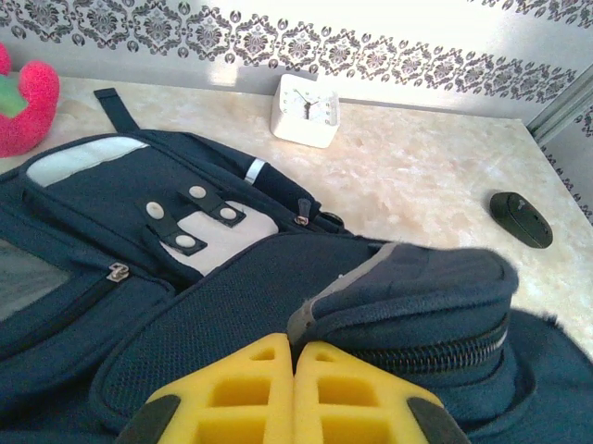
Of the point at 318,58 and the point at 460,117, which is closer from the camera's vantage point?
the point at 318,58

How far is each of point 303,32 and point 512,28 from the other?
30.9 cm

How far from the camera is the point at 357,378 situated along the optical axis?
7.1cm

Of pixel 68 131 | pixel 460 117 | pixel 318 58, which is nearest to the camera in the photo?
pixel 68 131

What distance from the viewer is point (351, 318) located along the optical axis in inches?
3.20

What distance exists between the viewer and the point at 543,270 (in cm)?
48.7

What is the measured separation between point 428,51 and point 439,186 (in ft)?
0.653

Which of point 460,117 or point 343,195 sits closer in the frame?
point 343,195

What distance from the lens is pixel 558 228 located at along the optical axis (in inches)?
21.33

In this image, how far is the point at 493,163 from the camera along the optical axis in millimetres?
585

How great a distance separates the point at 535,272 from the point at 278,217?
37.6cm

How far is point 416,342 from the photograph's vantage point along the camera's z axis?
8.3 centimetres

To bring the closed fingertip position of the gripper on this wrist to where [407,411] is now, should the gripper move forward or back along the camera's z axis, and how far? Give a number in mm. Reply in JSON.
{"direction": "back", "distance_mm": 34}

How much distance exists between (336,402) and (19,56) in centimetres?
54.1

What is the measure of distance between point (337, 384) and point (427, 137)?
1.867 ft

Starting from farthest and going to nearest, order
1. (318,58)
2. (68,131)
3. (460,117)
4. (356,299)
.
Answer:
(460,117) > (318,58) > (68,131) > (356,299)

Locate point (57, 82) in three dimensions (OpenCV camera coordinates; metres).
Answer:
(-0.236, -0.145, 0.366)

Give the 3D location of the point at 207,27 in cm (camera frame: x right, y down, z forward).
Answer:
(-10.2, -24.2, 44.2)

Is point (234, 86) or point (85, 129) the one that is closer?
point (85, 129)

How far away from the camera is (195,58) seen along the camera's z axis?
47.3cm

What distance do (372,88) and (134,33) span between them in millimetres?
342

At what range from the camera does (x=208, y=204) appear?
0.311 m

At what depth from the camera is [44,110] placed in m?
0.363

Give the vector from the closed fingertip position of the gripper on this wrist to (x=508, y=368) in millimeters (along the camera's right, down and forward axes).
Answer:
(59, 5, 5)

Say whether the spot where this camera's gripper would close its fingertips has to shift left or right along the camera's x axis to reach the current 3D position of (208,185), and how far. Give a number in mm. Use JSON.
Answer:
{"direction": "left", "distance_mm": 75}

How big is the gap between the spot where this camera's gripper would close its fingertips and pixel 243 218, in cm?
22.6

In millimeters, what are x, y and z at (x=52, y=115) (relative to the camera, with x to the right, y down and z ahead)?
(-249, -115, 377)
